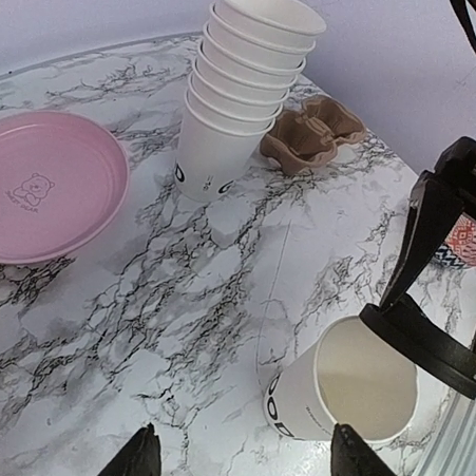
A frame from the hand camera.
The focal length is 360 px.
Given the wrist camera frame, should the end effector be moved up or down to point directly at the pink plate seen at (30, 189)? Answer: up
Is the pink plate right of the gripper or left of it? Answer: left
The pink plate: still ahead of the fingertips after they advance 100 mm in the direction they face? Write 1 for yes and 0 for no. Answer: 1
